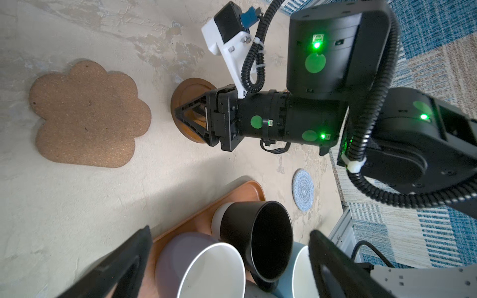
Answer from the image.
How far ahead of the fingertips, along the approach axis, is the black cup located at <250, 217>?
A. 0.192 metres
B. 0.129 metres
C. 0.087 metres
C
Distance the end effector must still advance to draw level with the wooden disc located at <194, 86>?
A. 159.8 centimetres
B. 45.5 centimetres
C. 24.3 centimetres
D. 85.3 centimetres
C
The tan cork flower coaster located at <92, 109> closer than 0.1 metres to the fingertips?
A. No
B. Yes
A
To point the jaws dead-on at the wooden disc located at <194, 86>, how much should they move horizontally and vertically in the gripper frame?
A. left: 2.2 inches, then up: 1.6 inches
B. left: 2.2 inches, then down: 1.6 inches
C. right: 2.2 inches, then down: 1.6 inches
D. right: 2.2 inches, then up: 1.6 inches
A
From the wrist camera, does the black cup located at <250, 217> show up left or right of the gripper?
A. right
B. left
A
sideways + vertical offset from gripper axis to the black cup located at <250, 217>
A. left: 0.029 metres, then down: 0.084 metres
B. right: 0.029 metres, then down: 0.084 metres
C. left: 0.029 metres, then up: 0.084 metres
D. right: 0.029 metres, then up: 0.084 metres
B
